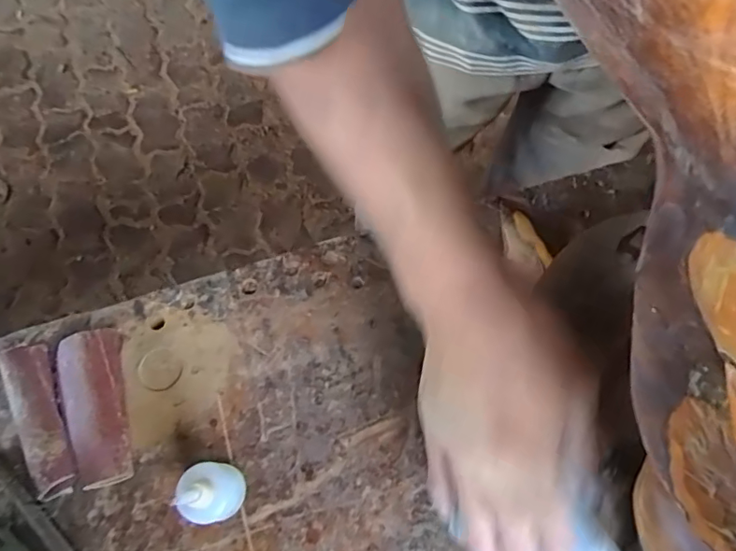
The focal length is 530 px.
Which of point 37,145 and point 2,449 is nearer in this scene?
point 2,449

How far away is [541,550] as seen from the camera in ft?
0.96

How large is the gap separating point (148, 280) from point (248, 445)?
0.93 m

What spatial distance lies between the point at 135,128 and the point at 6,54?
461 mm

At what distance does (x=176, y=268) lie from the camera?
1.21 m

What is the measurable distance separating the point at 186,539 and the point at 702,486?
1.092ft

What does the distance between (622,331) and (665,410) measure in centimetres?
9.1

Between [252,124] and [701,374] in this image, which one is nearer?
[701,374]

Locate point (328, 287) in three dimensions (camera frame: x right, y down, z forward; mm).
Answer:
(-33, 10, 443)

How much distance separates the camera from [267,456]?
1.309ft

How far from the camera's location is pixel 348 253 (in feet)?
1.49

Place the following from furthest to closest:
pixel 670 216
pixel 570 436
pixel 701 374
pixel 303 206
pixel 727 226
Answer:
pixel 303 206, pixel 570 436, pixel 701 374, pixel 670 216, pixel 727 226

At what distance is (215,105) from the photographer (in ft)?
4.51

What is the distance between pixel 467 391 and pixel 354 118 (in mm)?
151

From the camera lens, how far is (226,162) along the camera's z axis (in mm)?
1328

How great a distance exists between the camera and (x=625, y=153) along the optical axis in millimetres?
740

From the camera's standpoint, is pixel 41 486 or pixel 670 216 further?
pixel 41 486

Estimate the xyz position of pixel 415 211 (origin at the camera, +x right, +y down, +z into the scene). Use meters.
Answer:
(0.024, -0.033, 0.271)

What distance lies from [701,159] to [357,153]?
16.7 centimetres

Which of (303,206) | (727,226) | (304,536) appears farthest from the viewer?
(303,206)

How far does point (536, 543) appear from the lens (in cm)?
29.1

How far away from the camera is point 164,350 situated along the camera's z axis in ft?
1.41

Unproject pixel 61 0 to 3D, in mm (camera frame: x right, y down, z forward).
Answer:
(-872, -783, 1506)
